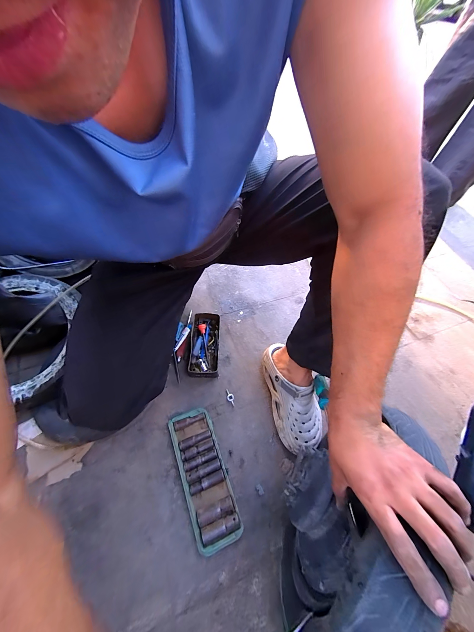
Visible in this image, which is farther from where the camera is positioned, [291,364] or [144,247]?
[291,364]

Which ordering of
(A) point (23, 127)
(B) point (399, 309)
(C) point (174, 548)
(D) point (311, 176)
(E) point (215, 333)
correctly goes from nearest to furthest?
(A) point (23, 127), (B) point (399, 309), (D) point (311, 176), (C) point (174, 548), (E) point (215, 333)

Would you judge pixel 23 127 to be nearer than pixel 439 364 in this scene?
Yes

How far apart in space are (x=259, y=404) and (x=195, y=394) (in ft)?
0.591

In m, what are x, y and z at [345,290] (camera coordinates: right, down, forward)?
(0.131, -0.031, 0.281)

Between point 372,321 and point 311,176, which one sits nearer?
point 372,321

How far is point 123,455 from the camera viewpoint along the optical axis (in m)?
0.559

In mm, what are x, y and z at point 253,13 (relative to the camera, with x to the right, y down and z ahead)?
(11, -190, 146)

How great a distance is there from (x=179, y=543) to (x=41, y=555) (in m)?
0.380

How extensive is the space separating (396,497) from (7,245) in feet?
1.356

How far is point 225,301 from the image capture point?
832mm

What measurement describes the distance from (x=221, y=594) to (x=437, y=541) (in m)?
0.459

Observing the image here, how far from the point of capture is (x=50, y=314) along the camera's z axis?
61.3 cm

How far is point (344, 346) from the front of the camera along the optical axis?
29.3cm

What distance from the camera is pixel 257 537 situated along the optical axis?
1.643ft

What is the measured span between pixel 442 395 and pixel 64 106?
97.2cm

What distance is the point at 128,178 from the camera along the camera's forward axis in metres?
0.187

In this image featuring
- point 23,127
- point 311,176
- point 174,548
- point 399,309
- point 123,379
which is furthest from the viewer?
point 174,548

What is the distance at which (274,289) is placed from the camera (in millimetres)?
870

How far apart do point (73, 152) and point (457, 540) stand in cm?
46.5

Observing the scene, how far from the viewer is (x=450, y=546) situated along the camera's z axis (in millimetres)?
214

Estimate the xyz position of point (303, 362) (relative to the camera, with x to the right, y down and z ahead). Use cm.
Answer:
(15.7, 11.0, 54.8)

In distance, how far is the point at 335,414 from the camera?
1.005 feet
